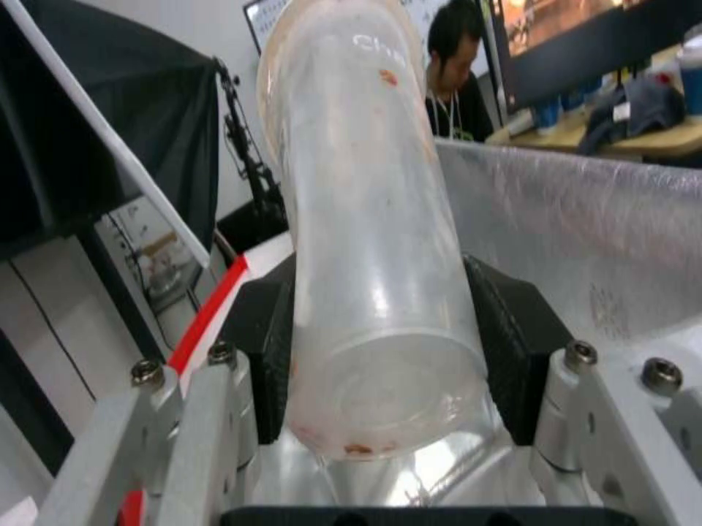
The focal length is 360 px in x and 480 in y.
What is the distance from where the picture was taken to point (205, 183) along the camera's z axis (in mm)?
1130

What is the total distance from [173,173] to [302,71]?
42.02 inches

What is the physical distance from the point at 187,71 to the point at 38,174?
1.534 ft

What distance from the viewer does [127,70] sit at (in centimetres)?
97.7

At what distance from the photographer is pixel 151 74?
1020mm

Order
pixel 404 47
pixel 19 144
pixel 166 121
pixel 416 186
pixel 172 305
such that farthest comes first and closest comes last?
pixel 172 305, pixel 166 121, pixel 19 144, pixel 404 47, pixel 416 186

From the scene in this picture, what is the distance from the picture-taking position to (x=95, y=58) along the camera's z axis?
3.019ft

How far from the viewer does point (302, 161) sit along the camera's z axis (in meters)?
0.13

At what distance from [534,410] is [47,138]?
1.10 meters

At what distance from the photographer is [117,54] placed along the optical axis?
963mm

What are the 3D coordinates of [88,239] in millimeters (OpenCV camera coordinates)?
(-806, -64, 1079)

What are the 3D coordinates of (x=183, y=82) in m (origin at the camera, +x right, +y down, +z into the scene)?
(-0.517, -0.426, 1.081)

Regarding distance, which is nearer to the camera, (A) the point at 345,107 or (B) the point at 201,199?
(A) the point at 345,107

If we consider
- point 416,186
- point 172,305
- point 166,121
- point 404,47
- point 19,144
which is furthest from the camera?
point 172,305

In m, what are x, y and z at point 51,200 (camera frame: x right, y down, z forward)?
(-0.681, -0.113, 0.798)

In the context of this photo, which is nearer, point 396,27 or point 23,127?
point 396,27

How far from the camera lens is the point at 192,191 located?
1.11 m

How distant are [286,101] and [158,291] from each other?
1710mm

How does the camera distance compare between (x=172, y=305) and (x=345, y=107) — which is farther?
(x=172, y=305)

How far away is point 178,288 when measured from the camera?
1684 millimetres

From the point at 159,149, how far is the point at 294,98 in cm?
106.6

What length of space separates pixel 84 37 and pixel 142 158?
0.25 meters

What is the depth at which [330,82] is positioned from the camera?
135 mm
